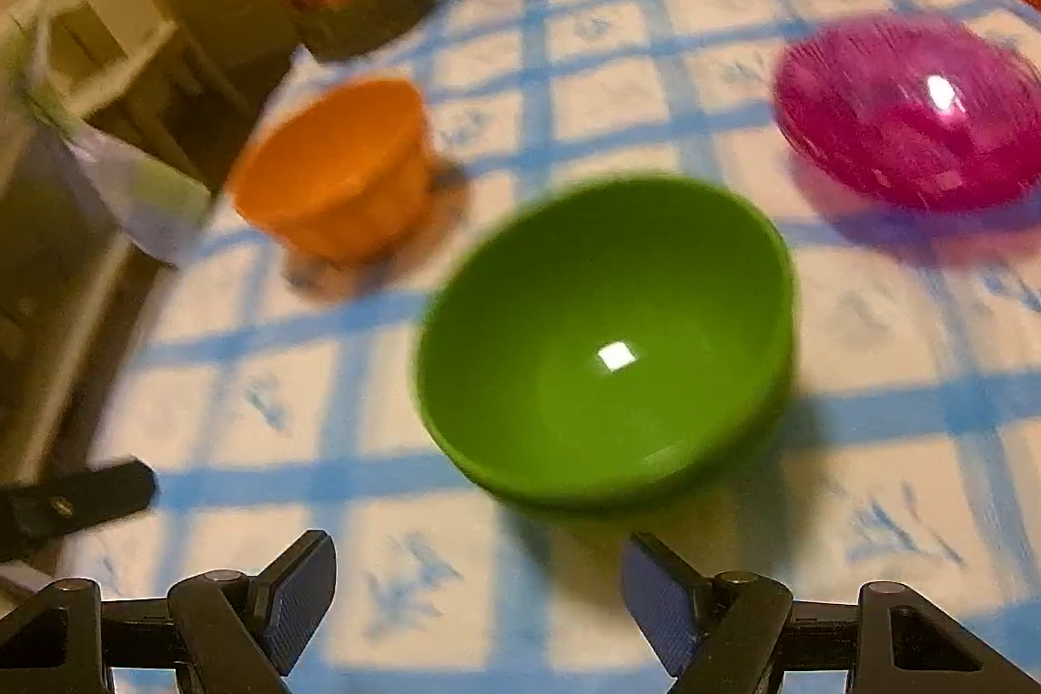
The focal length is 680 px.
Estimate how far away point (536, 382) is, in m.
0.323
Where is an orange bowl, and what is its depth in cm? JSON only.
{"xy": [305, 177], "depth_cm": 49.7}
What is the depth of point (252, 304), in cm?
49.1
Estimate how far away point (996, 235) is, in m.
0.291
